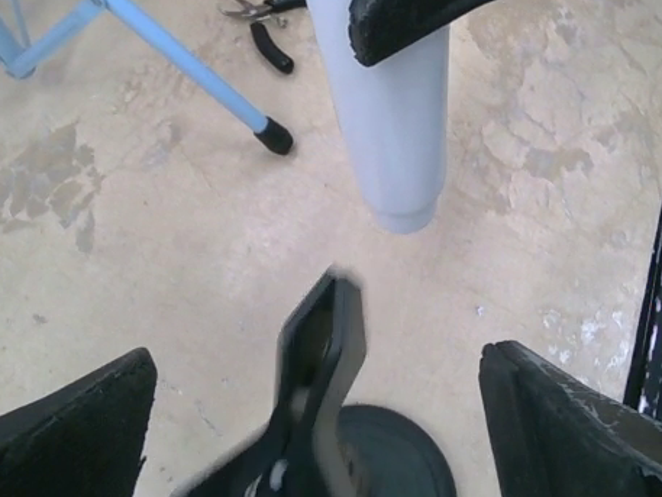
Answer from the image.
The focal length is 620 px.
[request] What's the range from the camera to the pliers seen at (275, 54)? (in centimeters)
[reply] 49.0
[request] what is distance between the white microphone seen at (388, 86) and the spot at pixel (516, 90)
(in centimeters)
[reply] 35.7
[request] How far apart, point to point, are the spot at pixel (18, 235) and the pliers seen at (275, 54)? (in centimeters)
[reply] 23.2
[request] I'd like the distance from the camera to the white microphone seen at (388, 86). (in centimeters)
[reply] 14.5
